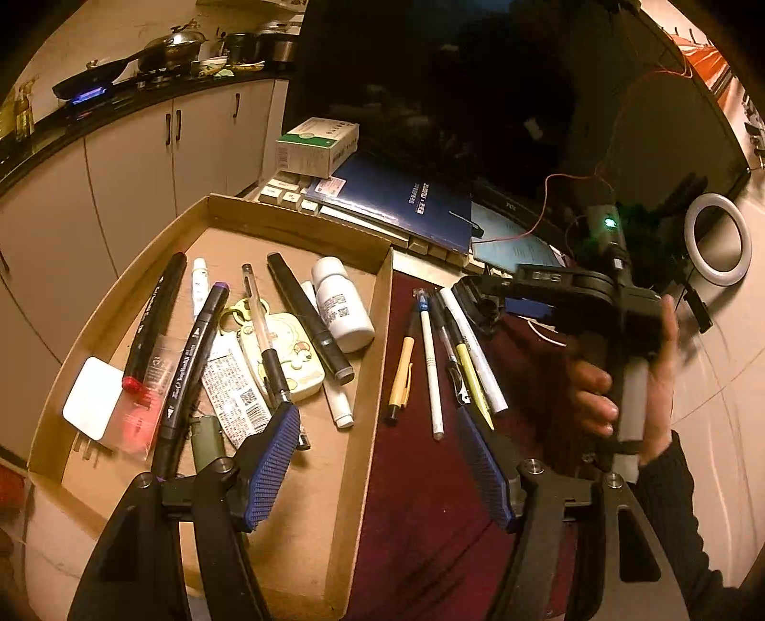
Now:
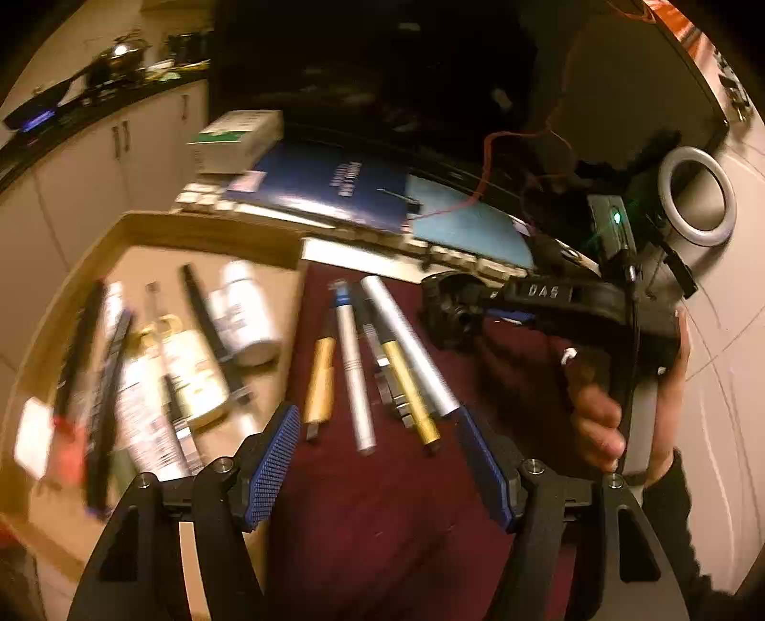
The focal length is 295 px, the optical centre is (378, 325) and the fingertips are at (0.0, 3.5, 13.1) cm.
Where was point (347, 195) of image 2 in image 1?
[420, 212]
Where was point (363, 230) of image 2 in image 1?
[434, 246]
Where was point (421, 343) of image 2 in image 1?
[481, 349]
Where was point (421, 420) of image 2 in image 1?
[482, 414]
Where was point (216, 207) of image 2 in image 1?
[300, 205]
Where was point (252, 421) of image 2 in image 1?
[345, 401]
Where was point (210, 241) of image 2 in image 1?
[295, 235]
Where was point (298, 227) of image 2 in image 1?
[379, 235]
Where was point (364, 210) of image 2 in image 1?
[434, 229]
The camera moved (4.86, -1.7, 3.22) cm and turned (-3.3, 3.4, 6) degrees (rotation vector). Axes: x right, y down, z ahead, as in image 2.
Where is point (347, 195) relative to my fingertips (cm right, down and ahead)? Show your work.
Match in image 1: (420, 212)
Lens distortion: too large to triangulate
Depth by eye ≈ 28.4 cm
Right of the camera ≈ -3.2 cm
Down from the camera ≈ -13.5 cm
From the fingertips = (right, down, depth) - fingertips = (-3.2, -13.5, 28.4) - (0.0, 3.5, 13.1) = (-3.2, -17.0, 15.3) cm
If I closed now, would that point be between the fingertips? no
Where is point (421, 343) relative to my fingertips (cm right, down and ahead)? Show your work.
Match in image 1: (481, 349)
Lens distortion: too large to triangulate
Depth by eye ≈ 25.8 cm
Right of the camera = (x - centre x) * depth / focal length = (421 - 378) * 25.8 / 295 = 3.8 cm
Down from the camera = (y - centre y) * depth / focal length = (343 - 325) * 25.8 / 295 = 1.6 cm
From the fingertips = (right, down, depth) - fingertips = (3.8, 1.6, 25.8) - (0.0, 3.5, 13.1) = (3.8, -1.9, 12.7) cm
If I closed now, would that point be between the fingertips? no
